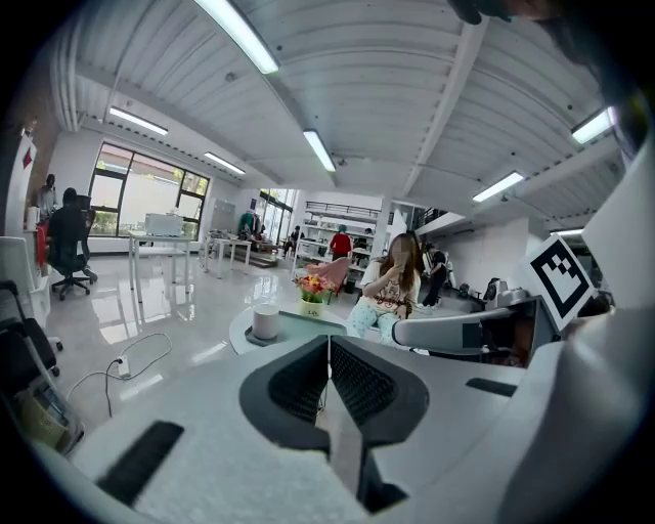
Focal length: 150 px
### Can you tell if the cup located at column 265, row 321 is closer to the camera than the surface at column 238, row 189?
yes

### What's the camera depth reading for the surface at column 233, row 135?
2.29 m

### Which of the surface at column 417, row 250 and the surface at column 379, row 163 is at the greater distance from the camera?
the surface at column 379, row 163

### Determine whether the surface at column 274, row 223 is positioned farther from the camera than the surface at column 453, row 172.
yes

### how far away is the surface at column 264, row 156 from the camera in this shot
3.13 m

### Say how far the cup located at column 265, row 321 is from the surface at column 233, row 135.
3.66 m

